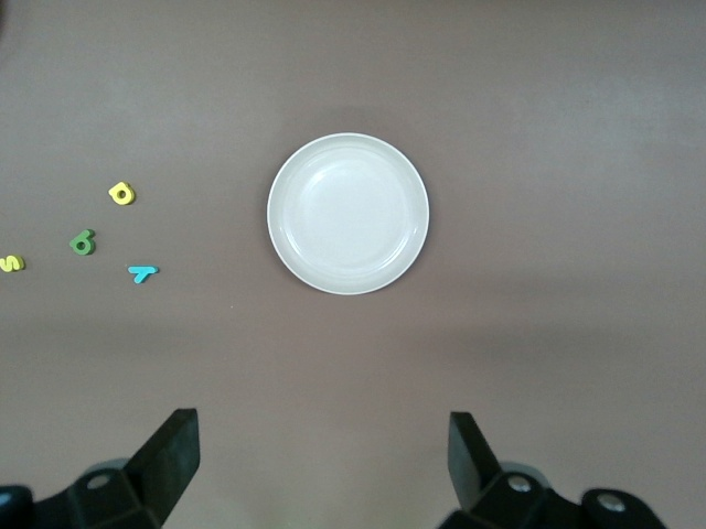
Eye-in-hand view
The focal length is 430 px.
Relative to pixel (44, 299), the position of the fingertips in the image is lower.
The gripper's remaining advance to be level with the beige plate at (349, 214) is 39.1 centimetres.
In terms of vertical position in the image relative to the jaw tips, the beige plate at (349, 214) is further up.
